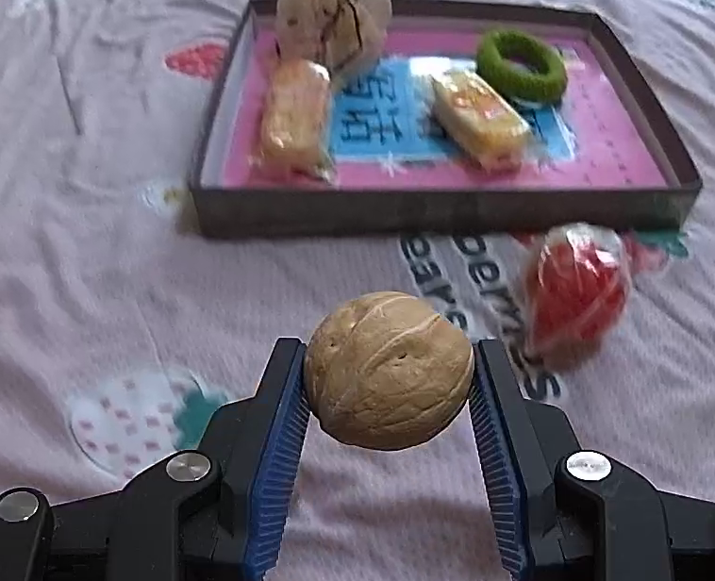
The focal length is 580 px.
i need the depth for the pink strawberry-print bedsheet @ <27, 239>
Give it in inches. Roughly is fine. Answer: about 12 inches
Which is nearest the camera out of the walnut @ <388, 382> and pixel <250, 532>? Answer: pixel <250, 532>
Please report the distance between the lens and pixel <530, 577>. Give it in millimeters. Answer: about 71 millimeters
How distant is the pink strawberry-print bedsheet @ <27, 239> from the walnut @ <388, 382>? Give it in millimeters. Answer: about 283 millimeters
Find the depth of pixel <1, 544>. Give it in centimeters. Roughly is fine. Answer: about 6 centimeters
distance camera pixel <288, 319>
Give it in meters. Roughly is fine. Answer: about 0.28 meters
